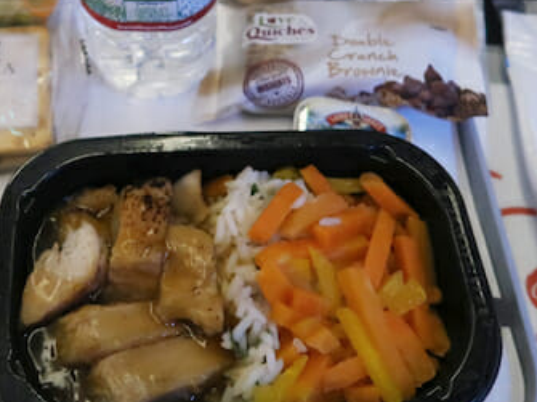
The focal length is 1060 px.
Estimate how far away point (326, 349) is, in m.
0.332
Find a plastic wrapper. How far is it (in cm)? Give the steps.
Position in the image: (355, 56)
Edges: (210, 72), (480, 50)
Apparent size = sqrt((480 - 210)^2 + (72 - 50)^2) = 271 px
True size: about 10.5 cm
Depth = focal length * true size / apparent size = 1060 * 10.5 / 271 = 41.1 cm
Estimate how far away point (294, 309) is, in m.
0.339
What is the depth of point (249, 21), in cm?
42.1
